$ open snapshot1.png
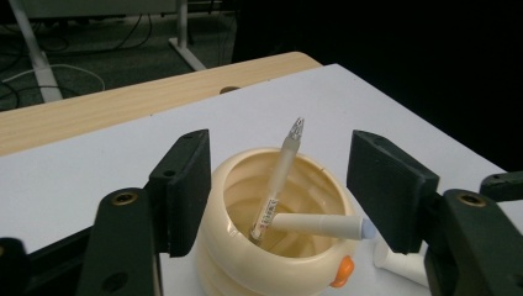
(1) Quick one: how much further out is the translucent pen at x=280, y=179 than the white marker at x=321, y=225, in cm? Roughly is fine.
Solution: 3
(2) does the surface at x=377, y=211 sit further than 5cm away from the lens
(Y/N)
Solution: Y
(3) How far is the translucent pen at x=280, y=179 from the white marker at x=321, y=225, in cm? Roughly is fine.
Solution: 4
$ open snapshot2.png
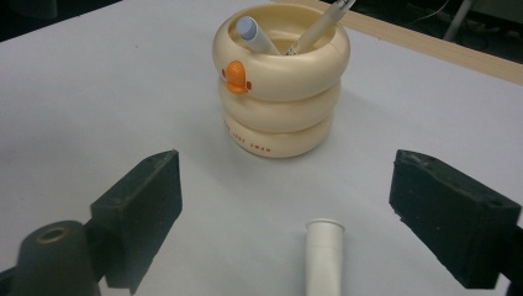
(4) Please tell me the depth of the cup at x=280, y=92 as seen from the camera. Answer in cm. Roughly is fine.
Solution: 18
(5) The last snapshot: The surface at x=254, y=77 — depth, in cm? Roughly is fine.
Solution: 17
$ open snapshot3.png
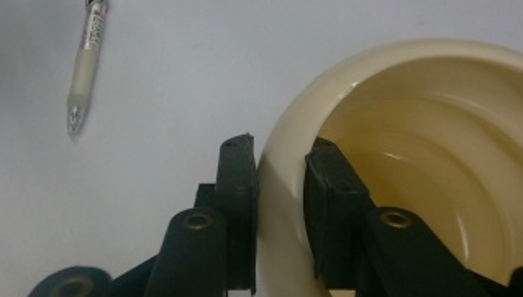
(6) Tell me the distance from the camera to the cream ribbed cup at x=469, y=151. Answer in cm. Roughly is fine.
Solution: 13
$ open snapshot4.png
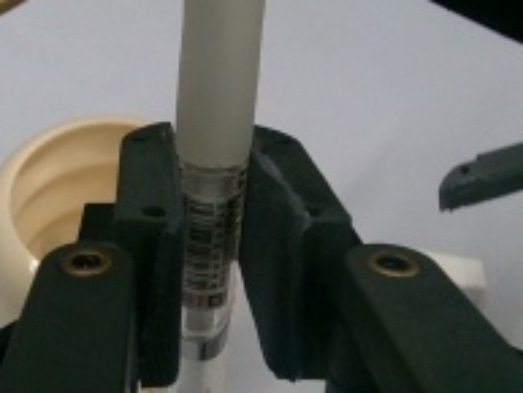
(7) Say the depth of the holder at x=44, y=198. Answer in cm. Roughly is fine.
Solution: 25
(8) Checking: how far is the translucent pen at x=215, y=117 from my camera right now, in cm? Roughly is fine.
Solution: 9
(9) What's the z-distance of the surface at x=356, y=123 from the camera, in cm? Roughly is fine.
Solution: 42
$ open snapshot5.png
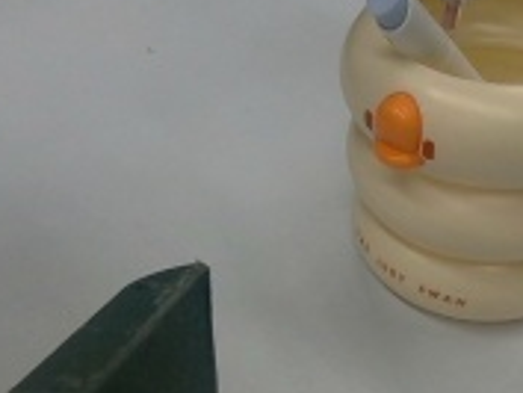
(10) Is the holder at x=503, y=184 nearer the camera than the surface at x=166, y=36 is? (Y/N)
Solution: Y
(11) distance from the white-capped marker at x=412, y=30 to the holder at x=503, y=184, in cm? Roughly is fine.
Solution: 5
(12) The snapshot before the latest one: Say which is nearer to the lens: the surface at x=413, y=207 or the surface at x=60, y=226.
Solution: surface at x=60, y=226
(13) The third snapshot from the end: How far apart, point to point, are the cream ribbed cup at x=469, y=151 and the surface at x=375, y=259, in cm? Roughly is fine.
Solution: 9
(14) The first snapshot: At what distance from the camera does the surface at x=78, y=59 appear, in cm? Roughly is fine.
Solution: 140
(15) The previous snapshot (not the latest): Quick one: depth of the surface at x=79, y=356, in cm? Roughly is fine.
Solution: 6
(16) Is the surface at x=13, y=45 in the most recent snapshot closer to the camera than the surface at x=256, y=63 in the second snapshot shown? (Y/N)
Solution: N
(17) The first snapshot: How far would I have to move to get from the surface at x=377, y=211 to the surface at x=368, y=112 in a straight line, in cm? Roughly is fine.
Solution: 37
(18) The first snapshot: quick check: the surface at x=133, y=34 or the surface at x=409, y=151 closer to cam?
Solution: surface at x=409, y=151
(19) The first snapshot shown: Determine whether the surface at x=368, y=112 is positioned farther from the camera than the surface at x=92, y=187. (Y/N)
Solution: Y
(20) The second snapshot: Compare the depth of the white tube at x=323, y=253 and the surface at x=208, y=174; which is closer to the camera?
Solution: white tube at x=323, y=253
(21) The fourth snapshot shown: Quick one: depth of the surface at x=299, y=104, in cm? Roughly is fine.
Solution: 41
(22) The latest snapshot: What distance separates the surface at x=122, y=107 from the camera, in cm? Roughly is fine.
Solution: 37
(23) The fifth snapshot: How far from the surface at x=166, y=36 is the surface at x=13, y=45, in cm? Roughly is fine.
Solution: 9
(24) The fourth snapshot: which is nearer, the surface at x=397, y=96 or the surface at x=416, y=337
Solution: surface at x=416, y=337
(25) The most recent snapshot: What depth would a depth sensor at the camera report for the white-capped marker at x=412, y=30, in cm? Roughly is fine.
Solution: 17
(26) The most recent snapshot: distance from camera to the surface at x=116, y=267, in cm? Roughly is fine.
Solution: 28
